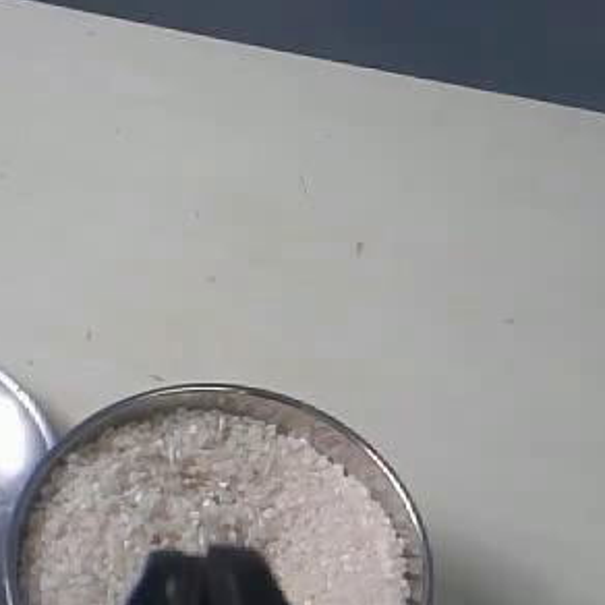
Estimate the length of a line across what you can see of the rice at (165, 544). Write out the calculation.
Real span ~ 12.7 cm
Opposite edges: (26, 535), (404, 562)
Span in the image = sqrt((404 - 26)**2 + (562 - 535)**2) = 379 px
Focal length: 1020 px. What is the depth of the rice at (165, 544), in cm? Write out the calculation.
Depth = focal length * real span / span in the image = 1020 * 12.7 / 379 = 34.2 cm
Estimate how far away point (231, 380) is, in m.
0.47
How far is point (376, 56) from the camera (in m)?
0.92
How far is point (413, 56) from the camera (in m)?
0.91
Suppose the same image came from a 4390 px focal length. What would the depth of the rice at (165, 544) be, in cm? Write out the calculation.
Depth = focal length * real span / span in the image = 4390 * 12.7 / 379 = 147.1 cm
